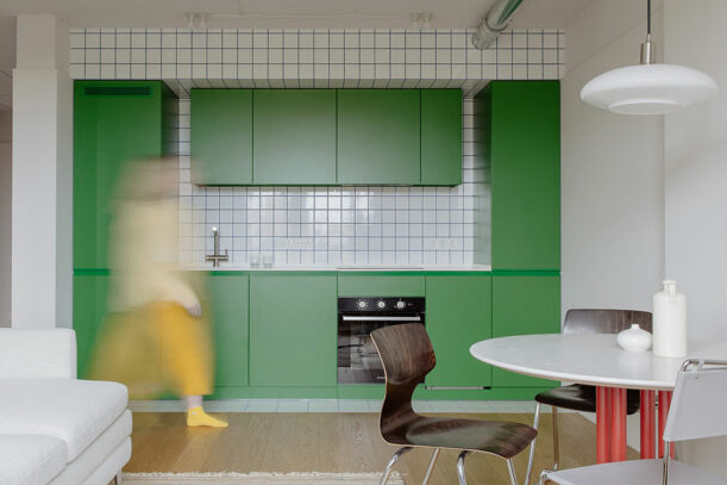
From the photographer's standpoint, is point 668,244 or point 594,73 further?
point 594,73

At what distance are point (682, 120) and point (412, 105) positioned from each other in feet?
6.95

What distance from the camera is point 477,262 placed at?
185 inches

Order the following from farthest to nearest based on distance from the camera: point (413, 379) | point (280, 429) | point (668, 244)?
point (280, 429)
point (668, 244)
point (413, 379)

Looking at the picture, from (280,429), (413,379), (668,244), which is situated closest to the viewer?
(413,379)

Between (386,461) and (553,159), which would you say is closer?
(386,461)

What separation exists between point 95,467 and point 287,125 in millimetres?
2798

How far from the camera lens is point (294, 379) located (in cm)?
429

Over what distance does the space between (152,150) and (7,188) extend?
3.55 m

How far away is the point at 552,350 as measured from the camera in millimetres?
2024

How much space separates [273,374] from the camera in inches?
169

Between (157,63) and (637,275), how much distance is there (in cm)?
337

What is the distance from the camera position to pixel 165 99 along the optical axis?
4.43 meters

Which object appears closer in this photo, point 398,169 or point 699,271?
point 699,271

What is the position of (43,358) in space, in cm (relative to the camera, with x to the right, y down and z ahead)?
(-132, 48, 254)

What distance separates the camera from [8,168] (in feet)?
22.4

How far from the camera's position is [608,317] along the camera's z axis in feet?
9.15

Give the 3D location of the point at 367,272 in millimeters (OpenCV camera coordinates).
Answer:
(24, 207, 4297)

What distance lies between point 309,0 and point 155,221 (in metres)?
1.84

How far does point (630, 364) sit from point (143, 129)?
3553mm

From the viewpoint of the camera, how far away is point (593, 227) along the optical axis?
12.4ft

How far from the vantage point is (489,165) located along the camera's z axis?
4.35 metres

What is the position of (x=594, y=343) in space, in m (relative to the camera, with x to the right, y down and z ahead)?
(0.83, 0.36, 2.22)
